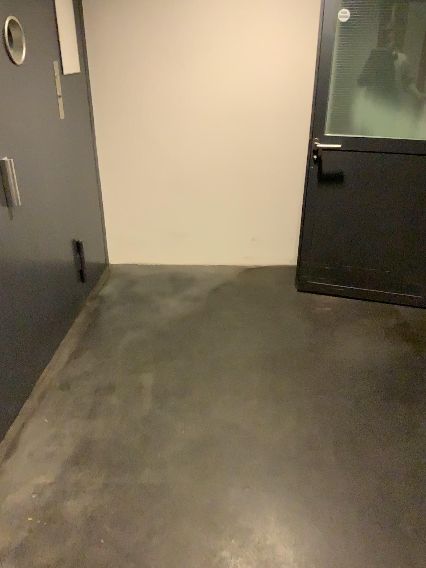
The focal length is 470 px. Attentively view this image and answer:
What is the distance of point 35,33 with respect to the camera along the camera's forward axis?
7.48ft

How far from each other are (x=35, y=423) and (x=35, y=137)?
1337 mm

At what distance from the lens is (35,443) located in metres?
2.01

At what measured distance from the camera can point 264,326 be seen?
288 centimetres

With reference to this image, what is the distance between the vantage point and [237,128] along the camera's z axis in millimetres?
3275

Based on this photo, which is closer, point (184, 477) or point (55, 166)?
point (184, 477)

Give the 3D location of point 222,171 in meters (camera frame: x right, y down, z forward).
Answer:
(0.07, -0.77, 3.41)

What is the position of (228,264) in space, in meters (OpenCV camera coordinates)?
(0.13, -0.11, 3.70)

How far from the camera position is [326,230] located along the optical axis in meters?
3.06

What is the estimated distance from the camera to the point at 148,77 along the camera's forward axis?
3.14m

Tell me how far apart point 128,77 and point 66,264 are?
4.40 ft

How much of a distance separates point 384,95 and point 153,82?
4.84 ft

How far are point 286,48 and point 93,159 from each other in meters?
1.49

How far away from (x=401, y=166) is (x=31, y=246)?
208cm

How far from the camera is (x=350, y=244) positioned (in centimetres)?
304

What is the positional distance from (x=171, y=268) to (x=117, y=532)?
2.24m

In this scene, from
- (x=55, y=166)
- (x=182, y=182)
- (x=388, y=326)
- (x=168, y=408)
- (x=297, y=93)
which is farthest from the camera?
(x=182, y=182)

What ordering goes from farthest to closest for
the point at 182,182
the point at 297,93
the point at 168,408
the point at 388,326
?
the point at 182,182 > the point at 297,93 > the point at 388,326 > the point at 168,408

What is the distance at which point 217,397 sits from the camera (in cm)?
228

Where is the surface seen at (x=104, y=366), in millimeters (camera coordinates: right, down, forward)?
(-573, 470, 2520)

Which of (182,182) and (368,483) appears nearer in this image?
(368,483)

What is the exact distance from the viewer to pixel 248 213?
11.6 feet

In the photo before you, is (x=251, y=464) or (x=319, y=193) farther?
(x=319, y=193)
